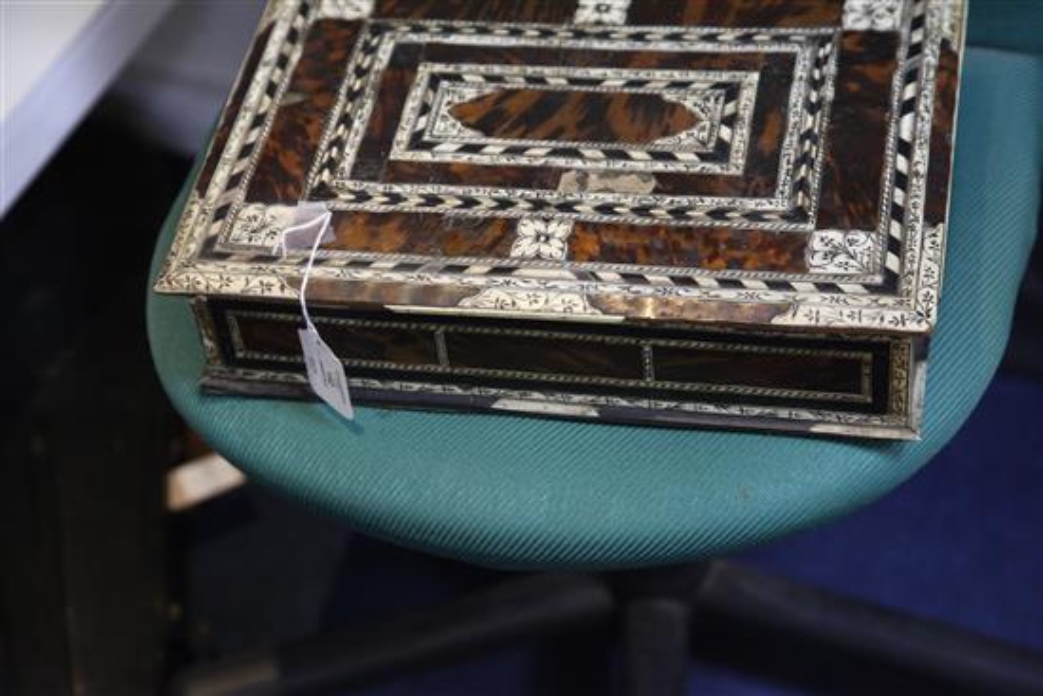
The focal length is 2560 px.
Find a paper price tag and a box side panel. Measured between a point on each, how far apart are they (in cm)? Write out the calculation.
Paper price tag: at (325, 372), depth ≈ 123.6 cm
Box side panel: at (573, 368), depth ≈ 122.7 cm
Gap across the image ≈ 12.0 cm
Depth gap = 123.6 - 122.7 = 0.9 cm
Distance = √(gap across the image² + depth gap²) = √(12.0² + 0.9²) = 12.0 cm
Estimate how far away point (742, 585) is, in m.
1.551
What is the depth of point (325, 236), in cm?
122.5
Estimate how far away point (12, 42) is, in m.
1.377
